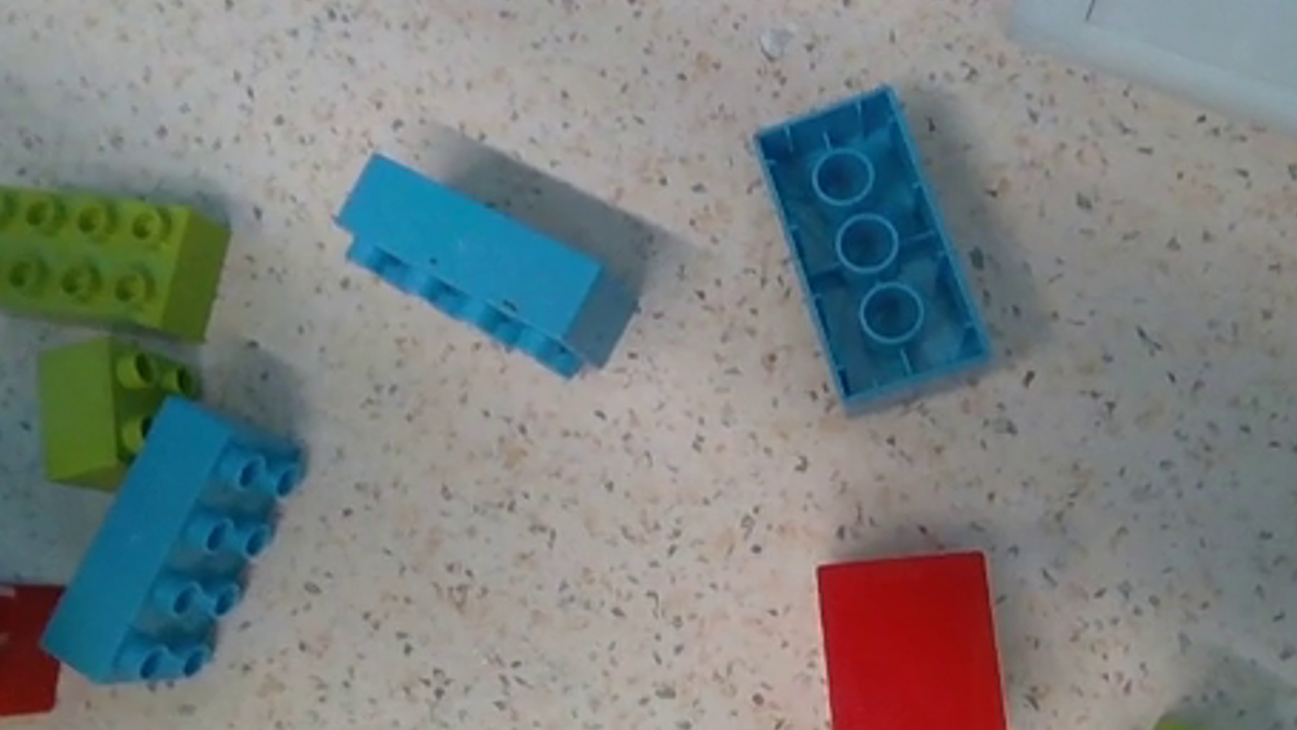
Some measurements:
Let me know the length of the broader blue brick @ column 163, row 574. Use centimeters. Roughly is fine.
Around 6 cm
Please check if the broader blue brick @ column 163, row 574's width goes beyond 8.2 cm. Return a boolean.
False
